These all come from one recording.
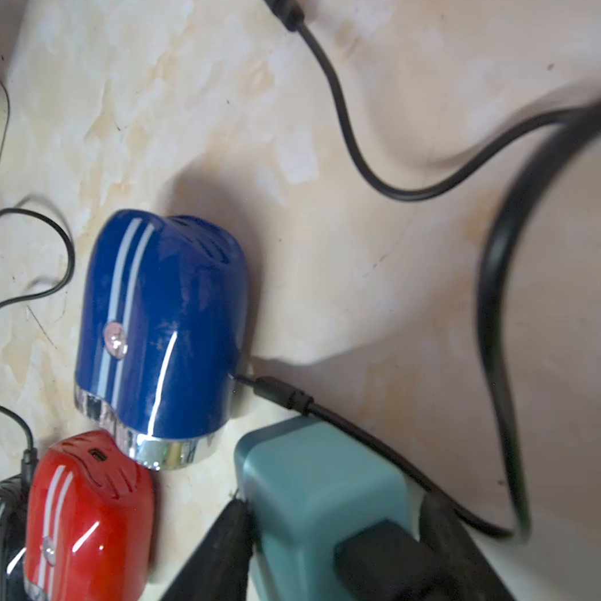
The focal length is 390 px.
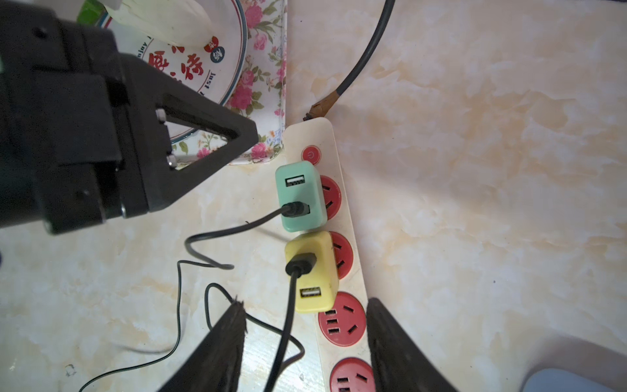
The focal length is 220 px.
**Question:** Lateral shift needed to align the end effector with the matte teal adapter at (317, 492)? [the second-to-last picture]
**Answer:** It's 4 mm to the left.

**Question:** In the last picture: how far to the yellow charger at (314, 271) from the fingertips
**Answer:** 38 mm away.

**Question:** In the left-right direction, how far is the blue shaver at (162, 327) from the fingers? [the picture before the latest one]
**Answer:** 48 mm to the left or so.

